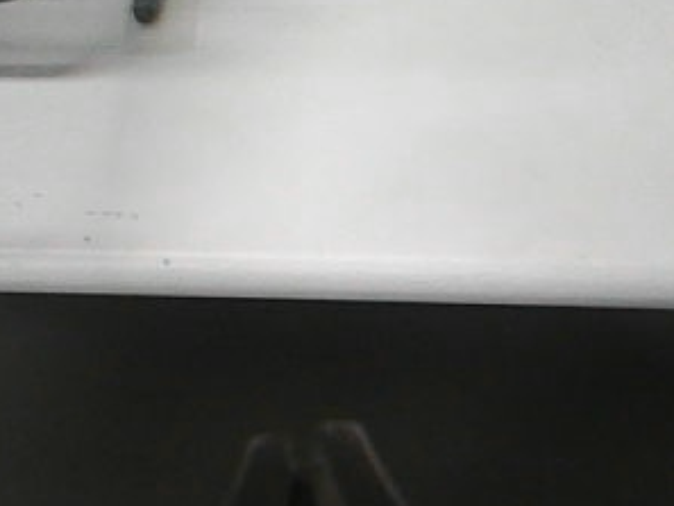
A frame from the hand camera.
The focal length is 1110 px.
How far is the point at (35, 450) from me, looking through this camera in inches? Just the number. 40.8
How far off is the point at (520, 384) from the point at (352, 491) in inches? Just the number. 35.7
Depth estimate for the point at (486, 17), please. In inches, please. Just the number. 17.5
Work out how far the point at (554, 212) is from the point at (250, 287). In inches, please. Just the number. 4.4
